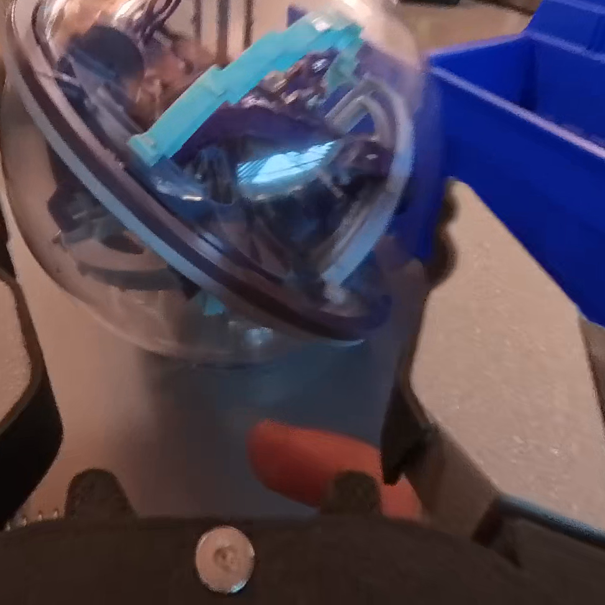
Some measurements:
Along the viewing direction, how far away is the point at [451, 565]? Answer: From where the picture was taken, the point at [451, 565] is about 5.8 centimetres away.
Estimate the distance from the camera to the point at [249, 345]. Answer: Along the camera's viewing axis, the point at [249, 345] is 13.0 centimetres out.
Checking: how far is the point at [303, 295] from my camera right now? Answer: The camera sees the point at [303, 295] at a depth of 11.2 centimetres.
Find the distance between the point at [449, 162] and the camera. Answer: The camera is separated from the point at [449, 162] by 21.5 centimetres.
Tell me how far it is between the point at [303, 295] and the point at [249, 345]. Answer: Taking depth into account, the point at [303, 295] and the point at [249, 345] are 2.6 centimetres apart.
